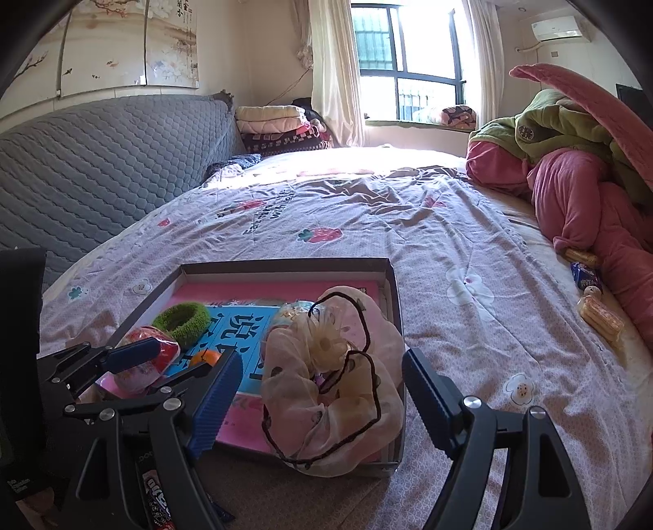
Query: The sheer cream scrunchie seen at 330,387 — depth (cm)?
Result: That's 13.8 centimetres.
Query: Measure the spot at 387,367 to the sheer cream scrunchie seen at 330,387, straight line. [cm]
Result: It comes to 3.5 centimetres.
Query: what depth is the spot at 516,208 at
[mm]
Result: The depth is 505 millimetres.
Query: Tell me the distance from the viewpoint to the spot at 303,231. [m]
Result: Roughly 0.440 metres.
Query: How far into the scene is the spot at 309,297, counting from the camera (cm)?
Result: It's roughly 28.4 centimetres from the lens.
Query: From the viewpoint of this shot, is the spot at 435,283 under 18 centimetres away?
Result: no
